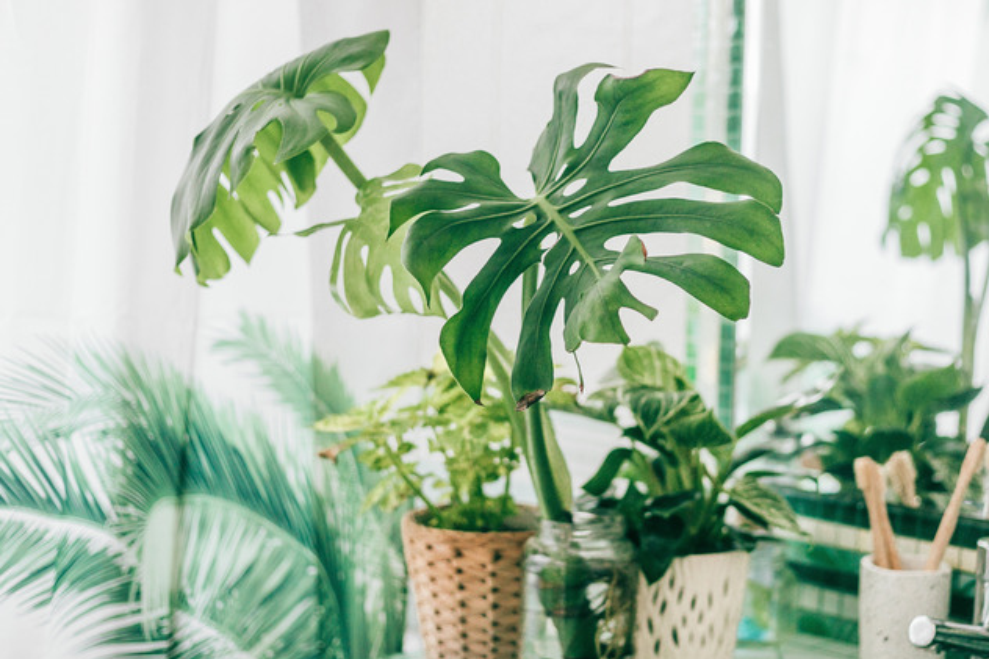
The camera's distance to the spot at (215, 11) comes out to 1.4 metres.
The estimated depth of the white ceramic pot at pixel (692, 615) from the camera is 1.4 metres.
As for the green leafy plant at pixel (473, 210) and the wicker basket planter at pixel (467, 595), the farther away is the wicker basket planter.
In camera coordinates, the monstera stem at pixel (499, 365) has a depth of 1.3 metres.
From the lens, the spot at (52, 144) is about 1.4 metres away.
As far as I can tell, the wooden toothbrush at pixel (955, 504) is 1.4 metres from the camera.
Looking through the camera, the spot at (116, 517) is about 1.4 metres away.
